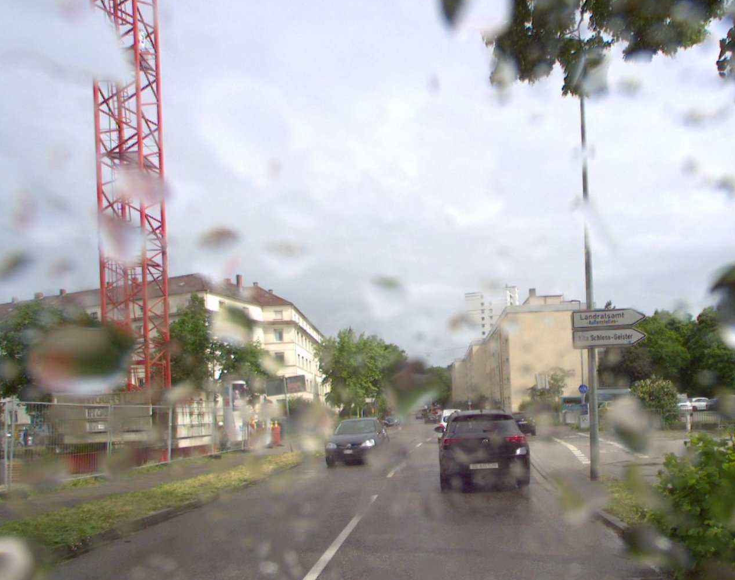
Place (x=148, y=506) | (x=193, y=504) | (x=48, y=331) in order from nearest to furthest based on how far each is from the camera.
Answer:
(x=148, y=506), (x=193, y=504), (x=48, y=331)

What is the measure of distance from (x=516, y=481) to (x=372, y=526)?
375cm

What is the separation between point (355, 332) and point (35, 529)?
56.8 meters

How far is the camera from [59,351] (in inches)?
1599

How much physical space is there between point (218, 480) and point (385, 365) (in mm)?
49862

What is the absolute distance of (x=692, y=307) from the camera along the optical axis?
10135 millimetres

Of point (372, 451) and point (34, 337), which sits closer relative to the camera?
point (372, 451)

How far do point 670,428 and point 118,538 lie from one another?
2828cm

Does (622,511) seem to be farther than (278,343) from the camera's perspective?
No

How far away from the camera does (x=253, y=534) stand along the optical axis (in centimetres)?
724

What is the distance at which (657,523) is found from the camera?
4705 mm

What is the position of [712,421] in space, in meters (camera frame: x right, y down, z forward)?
(18.97, 6.96, 28.42)

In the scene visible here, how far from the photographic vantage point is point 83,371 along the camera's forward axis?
129ft

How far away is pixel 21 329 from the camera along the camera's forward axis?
39.4 m

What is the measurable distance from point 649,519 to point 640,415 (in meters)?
27.6

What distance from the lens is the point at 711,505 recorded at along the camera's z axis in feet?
14.6

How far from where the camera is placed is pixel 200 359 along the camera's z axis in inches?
1378

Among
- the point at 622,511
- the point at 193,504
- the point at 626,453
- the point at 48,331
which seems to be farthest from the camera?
the point at 48,331

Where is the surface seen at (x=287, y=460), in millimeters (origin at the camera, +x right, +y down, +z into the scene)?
(-2741, 5837, 19204)

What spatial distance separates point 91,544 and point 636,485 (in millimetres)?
8359

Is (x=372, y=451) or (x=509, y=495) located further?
(x=372, y=451)

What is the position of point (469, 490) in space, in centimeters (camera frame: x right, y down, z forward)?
(188, 361, 979)

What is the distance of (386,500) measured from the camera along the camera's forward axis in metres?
9.17
